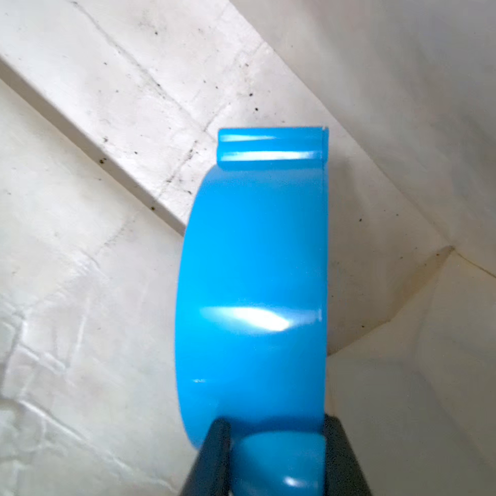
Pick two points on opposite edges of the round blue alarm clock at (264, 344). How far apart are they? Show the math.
Physical span ≈ 3.7 cm
Opposite edges: (174, 343), (326, 345)
Span in the image = √((326 − 174)² + (345 − 343)²) = 152 px
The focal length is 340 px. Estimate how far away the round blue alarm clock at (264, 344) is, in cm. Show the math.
Depth = focal length × physical span / span in the image = 340 × 3.7 / 152 = 8.3 cm
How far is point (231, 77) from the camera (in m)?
0.127
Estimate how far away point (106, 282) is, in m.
0.115
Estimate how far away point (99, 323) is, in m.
0.110
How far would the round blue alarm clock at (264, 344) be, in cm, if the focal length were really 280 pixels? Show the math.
Depth = focal length × physical span / span in the image = 280 × 3.7 / 152 = 6.8 cm
